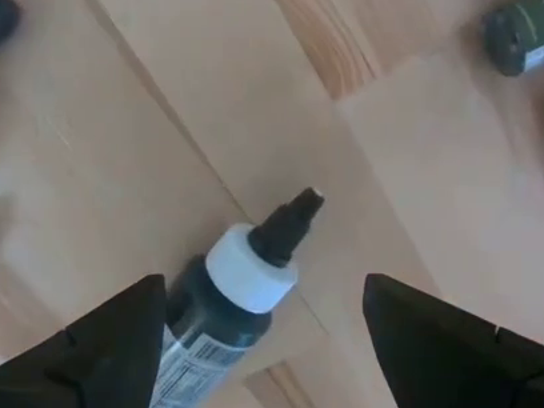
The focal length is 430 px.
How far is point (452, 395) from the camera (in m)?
0.071
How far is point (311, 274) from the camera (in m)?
0.160
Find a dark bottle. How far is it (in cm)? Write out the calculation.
Pixel: (222, 306)
Edges: (178, 276), (254, 345)
Span in pixels = √((254 − 178)² + (345 − 276)²) = 103 px
Actual span ≈ 3.3 cm
Distance from the camera = focal length × actual span ÷ span in pixels = 430 × 3.3 ÷ 103 = 13.8 cm
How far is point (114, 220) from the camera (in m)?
0.161
